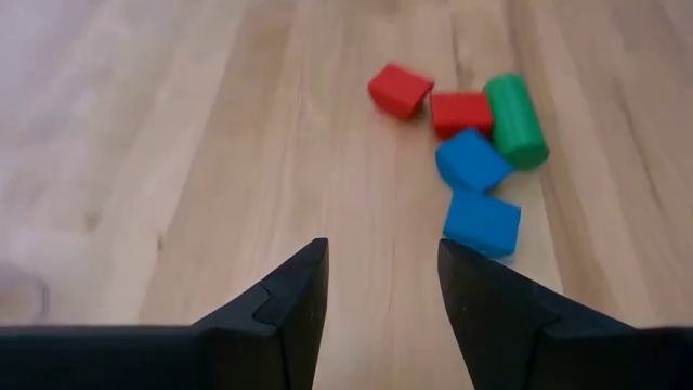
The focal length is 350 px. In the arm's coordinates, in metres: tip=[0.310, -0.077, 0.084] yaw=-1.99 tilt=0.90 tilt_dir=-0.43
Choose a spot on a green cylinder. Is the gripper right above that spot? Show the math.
Green cylinder: pixel (515, 117)
Going straight down, the gripper lands at: (365, 323)
Error right in the picture ~ 0.095 m
Error up in the picture ~ 0.118 m
Picture right, in the arm's axes = (cos(yaw), sin(yaw)) = (cos(-1.99), sin(-1.99)) = (-0.407, -0.913)
Picture up, in the arm's axes = (-sin(yaw), cos(yaw)) = (0.913, -0.407)
Move = error right * picture right + error up * picture up = 0.095 * (-0.407, -0.913) + 0.118 * (0.913, -0.407) = (0.069, -0.135) m
Target = tip + move = (0.310, -0.077) + (0.069, -0.135) = (0.379, -0.212) m
Distance to move = sqrt(0.069**2 + (-0.135)**2) = 0.152 m
Lined up (within 0.02 m)? 0.152 >= 0.02, so no
